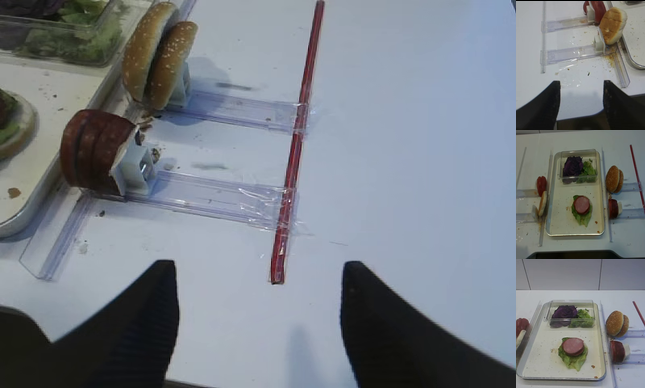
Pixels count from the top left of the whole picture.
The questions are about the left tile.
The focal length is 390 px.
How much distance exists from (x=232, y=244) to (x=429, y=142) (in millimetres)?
221

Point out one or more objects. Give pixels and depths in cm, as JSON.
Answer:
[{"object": "patties", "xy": [93, 150], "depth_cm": 29.2}]

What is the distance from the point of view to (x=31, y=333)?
0.27 metres

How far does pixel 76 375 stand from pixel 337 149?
0.34m

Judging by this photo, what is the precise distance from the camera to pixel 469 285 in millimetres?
304

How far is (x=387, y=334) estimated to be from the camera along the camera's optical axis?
3.26 inches

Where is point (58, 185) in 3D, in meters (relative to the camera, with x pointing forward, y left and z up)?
(0.335, 0.170, -0.003)

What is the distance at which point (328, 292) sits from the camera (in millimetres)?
295

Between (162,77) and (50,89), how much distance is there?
0.15 meters

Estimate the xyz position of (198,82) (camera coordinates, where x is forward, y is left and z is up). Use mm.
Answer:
(425, 66, 107)

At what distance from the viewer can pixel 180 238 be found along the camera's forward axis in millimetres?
316

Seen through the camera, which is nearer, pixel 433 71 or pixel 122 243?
pixel 122 243

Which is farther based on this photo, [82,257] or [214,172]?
[214,172]

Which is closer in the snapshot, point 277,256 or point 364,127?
point 277,256

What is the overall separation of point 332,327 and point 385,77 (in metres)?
0.29

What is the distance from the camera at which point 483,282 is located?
30.5cm

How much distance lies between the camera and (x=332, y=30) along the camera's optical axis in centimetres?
49.1

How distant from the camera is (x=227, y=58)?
45.2cm
